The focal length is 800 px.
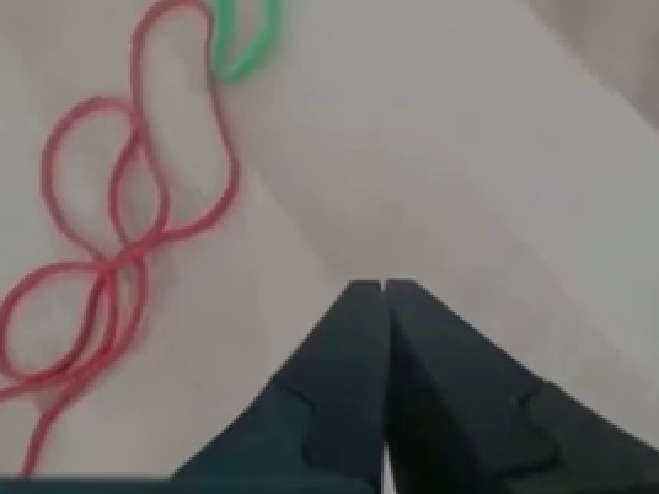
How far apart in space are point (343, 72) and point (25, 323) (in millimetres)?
125

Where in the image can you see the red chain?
(119, 232)

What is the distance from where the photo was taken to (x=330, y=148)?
0.780ft

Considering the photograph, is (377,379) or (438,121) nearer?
(377,379)

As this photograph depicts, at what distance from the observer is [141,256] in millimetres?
242

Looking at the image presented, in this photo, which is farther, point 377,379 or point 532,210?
point 532,210

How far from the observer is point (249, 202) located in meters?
0.239

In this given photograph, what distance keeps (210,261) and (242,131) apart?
0.140 ft

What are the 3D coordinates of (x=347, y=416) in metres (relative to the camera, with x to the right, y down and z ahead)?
(0.002, 0.015, 0.071)

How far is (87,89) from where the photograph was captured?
26.8 centimetres

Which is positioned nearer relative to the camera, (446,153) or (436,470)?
(436,470)

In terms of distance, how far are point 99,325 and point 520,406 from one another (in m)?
0.186

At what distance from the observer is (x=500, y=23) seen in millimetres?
237

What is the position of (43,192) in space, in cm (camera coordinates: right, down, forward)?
(-9.4, -1.8, 25.8)

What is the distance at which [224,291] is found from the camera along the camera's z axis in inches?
9.12

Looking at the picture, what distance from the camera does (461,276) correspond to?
0.708 feet

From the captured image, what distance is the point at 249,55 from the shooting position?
0.256 metres

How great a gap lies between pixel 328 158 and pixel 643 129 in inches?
3.43
